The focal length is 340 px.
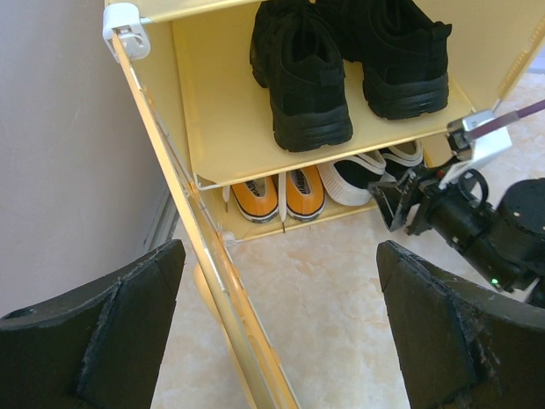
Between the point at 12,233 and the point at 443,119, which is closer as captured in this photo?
the point at 12,233

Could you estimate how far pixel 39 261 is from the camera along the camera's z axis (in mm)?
378

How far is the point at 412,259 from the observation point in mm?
114

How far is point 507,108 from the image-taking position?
0.607m

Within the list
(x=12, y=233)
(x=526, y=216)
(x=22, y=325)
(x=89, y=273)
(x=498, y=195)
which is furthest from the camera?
(x=498, y=195)

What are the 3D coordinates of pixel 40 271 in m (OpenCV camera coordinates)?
(-0.258, 0.074, 0.382)

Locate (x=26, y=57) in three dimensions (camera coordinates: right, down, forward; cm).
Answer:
(-23.7, -14.2, 33.2)

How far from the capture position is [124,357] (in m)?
0.099

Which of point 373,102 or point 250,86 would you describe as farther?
point 250,86

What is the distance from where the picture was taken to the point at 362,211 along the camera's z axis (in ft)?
1.743

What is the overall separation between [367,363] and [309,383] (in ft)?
0.254

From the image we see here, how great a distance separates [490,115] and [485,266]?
14.4cm

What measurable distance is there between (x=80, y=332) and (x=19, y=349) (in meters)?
0.017

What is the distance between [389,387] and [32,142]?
0.487 metres

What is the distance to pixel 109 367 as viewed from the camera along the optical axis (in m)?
0.092

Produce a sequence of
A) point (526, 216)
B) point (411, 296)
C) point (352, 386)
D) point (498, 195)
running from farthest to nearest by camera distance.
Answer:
point (498, 195), point (352, 386), point (526, 216), point (411, 296)

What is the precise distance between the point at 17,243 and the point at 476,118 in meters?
0.463

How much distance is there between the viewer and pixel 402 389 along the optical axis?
41.1 cm

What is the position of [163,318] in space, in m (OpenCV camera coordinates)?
(-0.041, 0.043, 0.129)

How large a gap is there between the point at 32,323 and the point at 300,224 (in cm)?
46.7

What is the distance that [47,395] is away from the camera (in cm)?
7.0

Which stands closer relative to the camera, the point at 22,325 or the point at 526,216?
the point at 22,325

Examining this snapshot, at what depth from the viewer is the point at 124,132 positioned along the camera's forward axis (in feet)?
1.644
